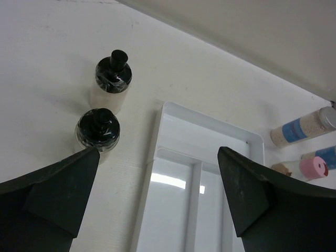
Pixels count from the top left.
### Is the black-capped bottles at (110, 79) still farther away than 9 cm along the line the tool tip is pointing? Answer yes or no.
yes

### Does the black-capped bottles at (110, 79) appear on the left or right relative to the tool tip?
left

